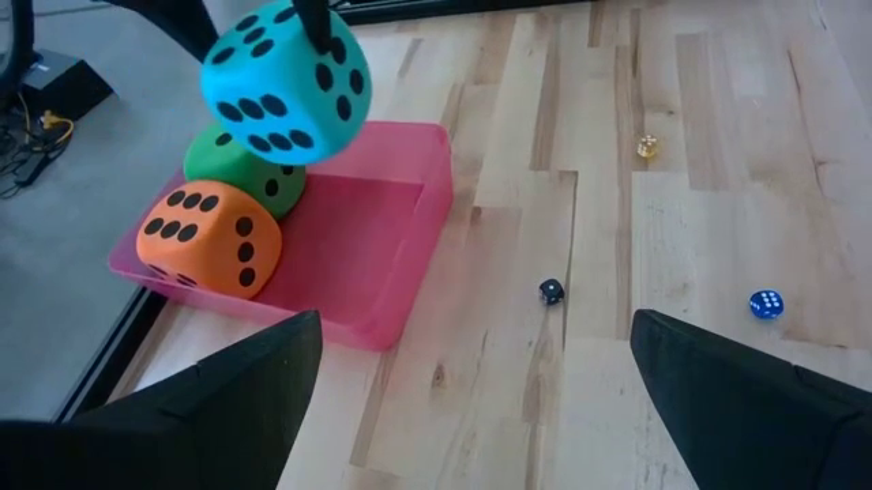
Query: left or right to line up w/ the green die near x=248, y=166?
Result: left
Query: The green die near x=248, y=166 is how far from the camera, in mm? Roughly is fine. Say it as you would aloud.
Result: three hundred eighty-two millimetres
